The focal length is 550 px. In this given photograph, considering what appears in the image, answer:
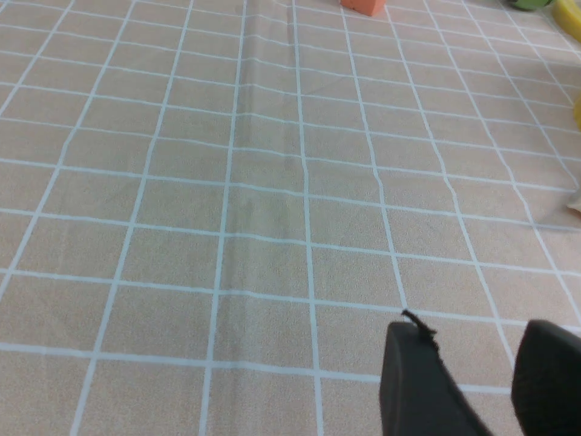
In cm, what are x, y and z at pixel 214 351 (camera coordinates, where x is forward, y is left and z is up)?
(24.0, 3.4, -5.9)

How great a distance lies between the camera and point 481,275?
1.026ft

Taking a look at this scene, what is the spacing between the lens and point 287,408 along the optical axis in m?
0.228

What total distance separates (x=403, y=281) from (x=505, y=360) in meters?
0.061

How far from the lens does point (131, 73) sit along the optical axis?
1.320 ft

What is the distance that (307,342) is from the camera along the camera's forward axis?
25.4 centimetres

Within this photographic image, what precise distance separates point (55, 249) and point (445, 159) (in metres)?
0.268

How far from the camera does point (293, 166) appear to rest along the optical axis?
1.167 feet

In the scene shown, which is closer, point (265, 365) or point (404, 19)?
point (265, 365)

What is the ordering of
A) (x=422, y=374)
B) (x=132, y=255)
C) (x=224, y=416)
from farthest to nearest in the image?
(x=132, y=255), (x=224, y=416), (x=422, y=374)

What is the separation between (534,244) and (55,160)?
0.292 meters

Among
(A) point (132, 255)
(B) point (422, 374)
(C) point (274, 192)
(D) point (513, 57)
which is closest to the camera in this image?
(B) point (422, 374)

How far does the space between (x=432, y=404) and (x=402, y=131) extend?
0.346 metres

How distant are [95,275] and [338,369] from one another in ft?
0.403

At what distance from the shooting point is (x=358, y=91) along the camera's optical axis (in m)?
0.449

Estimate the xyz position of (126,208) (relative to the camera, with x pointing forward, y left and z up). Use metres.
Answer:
(0.297, 0.090, 0.005)

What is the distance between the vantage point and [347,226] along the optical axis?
321mm

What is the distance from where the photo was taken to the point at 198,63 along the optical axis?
43.3 centimetres

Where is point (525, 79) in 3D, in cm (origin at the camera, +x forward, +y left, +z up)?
(52.8, -21.8, 13.0)

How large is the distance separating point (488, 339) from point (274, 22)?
0.360 meters

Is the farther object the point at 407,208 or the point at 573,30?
the point at 573,30

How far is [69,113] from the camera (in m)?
0.352

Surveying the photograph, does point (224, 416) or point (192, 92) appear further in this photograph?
point (192, 92)
